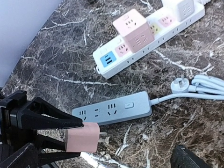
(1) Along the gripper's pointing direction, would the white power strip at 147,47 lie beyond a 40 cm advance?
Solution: no
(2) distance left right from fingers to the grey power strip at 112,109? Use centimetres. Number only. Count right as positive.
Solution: 1.4
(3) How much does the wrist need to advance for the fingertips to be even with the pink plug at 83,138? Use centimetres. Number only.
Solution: 7.7
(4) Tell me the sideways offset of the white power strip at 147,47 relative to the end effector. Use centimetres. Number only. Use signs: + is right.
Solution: 9.3
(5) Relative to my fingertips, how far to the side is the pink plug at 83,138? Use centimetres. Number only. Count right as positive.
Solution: -2.8
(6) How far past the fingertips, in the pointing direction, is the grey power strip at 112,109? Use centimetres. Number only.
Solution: 18.6
